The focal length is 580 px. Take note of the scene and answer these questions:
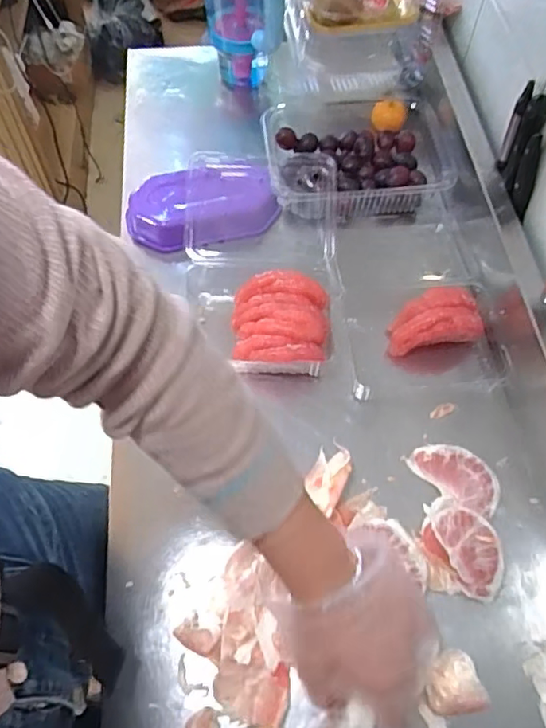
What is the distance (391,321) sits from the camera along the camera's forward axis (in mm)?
652

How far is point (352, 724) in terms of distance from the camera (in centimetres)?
42.1

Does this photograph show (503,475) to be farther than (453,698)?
Yes

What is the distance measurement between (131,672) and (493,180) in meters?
0.628

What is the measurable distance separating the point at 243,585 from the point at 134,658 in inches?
4.49

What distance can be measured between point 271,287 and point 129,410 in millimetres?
324

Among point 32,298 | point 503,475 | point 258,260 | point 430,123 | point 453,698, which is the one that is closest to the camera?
point 32,298

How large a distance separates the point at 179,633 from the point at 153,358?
0.972ft

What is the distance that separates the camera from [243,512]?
0.387 meters

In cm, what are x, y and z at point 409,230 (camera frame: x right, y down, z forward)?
(17.4, -17.0, 73.8)

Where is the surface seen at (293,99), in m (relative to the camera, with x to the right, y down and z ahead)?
(0.028, -0.360, 0.791)

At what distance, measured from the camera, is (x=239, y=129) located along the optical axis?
89.3 cm

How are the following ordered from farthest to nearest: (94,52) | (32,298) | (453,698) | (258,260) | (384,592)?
1. (94,52)
2. (258,260)
3. (453,698)
4. (384,592)
5. (32,298)

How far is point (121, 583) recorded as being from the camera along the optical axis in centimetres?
52.7

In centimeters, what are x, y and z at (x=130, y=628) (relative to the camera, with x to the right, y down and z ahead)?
(-12.6, 23.3, 50.9)

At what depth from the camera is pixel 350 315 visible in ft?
2.174

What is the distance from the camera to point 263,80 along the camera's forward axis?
2.755ft

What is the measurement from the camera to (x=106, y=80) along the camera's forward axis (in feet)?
6.439

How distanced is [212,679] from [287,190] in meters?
0.513

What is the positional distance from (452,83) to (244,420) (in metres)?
0.574

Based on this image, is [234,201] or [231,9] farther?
[231,9]

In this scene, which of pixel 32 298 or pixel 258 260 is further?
pixel 258 260

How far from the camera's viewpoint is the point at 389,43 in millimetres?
767
